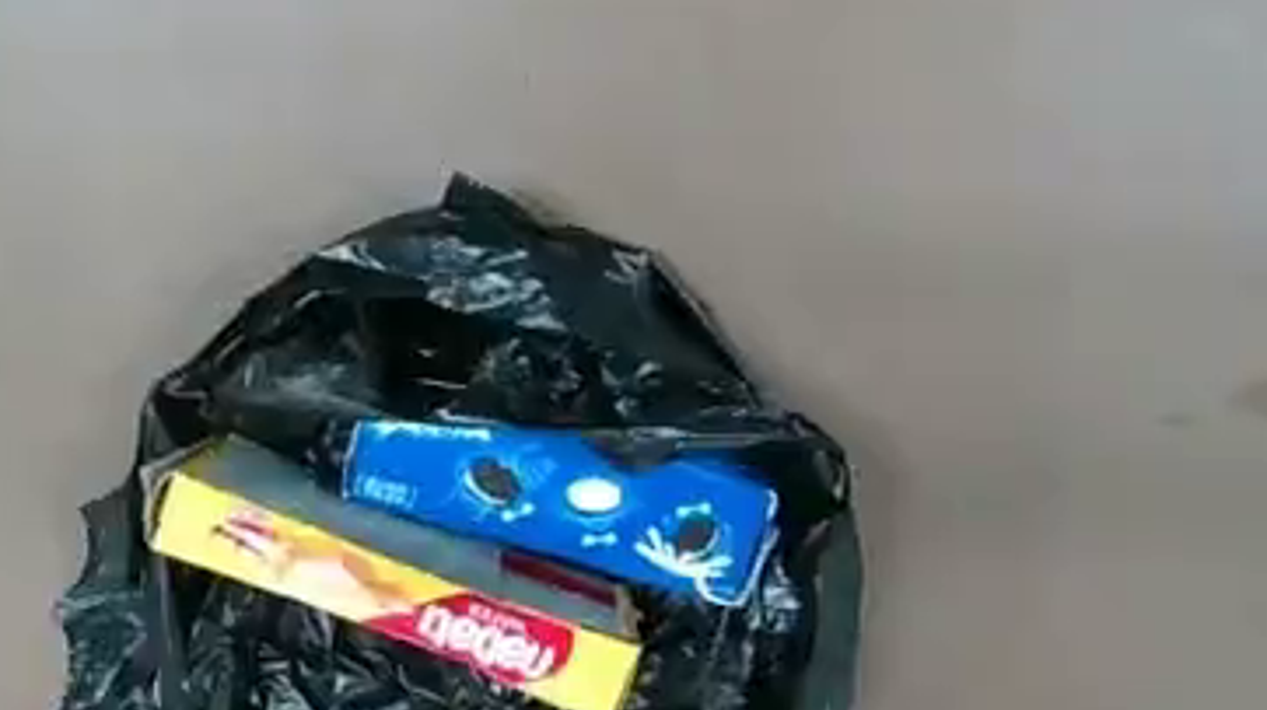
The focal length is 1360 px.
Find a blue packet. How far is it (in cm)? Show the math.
Pixel: (687, 529)
Edge pixels: (356, 435), (768, 547)
Size in the image = sqrt((768 - 356)**2 + (547 - 435)**2) = 427 px
Actual size ~ 17.6 cm
Depth = focal length * actual size / size in the image = 1360 * 17.6 / 427 = 56.1 cm
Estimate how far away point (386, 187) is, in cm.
59.2
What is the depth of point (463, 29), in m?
0.577
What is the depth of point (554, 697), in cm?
54.8
